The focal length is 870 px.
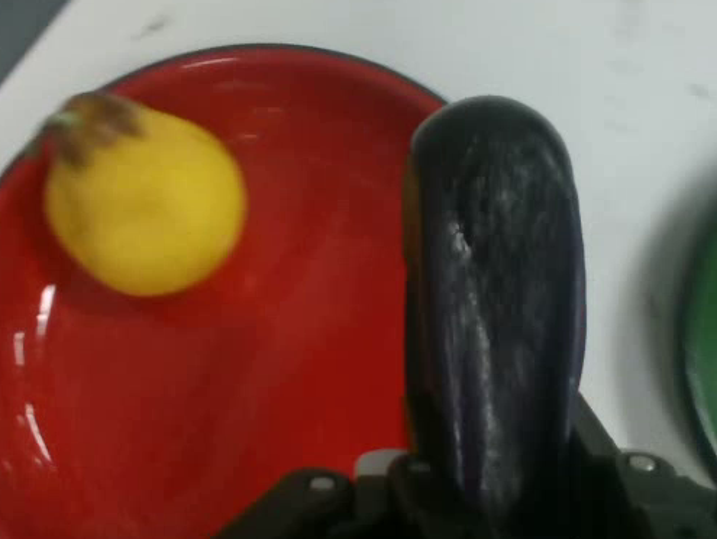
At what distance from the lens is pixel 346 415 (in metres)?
0.335

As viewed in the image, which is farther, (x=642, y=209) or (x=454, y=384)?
(x=642, y=209)

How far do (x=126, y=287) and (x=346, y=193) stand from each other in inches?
3.76

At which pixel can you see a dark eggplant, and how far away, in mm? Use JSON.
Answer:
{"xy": [497, 326], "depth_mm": 145}

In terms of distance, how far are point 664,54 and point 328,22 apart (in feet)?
0.466

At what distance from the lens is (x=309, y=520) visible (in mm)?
124

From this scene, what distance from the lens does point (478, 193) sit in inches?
5.81

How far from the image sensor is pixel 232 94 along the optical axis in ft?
1.144

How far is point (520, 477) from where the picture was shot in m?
0.145

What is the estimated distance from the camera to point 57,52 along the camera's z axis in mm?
372

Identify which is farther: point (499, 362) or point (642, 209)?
point (642, 209)

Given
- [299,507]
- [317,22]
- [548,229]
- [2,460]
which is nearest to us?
[299,507]

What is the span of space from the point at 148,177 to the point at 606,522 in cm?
20.3

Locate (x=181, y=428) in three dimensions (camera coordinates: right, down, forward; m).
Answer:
(-0.068, 0.061, 0.335)

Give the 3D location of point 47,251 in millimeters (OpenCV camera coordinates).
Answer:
(-122, -7, 343)

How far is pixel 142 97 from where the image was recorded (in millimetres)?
343

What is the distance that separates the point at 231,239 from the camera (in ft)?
1.051

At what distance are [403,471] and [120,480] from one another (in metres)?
0.220
